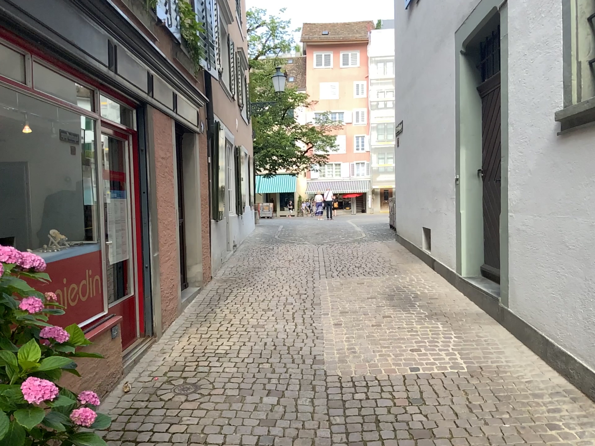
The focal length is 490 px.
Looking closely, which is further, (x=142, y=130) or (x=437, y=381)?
(x=142, y=130)

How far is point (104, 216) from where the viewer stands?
3.67 m

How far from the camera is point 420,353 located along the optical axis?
13.2 feet

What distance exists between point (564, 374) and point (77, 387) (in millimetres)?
3108

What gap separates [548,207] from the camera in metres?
3.64

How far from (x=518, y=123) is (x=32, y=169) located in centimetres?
423

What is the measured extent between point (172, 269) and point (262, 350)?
139 cm

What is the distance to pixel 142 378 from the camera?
3.58 metres

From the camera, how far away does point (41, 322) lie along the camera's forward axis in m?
1.68

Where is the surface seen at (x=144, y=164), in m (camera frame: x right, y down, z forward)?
(-1.33, -0.52, 4.43)

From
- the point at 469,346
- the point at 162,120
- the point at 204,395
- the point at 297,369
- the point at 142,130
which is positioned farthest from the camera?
the point at 162,120

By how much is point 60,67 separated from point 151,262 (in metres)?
2.02

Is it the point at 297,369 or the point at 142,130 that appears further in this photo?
the point at 142,130

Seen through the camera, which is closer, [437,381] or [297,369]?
[437,381]

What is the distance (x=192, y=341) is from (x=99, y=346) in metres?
1.23

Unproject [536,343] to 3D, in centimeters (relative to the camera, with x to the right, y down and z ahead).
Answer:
(191, 94, 388)

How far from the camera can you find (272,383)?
3.53 metres

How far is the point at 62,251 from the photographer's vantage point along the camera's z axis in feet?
10.9

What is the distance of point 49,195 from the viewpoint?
177 inches

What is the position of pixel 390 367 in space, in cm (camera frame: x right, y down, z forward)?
(75, 110, 377)

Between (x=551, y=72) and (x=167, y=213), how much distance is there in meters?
3.53

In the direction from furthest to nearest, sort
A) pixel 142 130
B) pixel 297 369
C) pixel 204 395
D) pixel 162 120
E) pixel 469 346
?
pixel 162 120 > pixel 142 130 > pixel 469 346 > pixel 297 369 > pixel 204 395

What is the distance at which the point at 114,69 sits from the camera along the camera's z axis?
12.0 feet
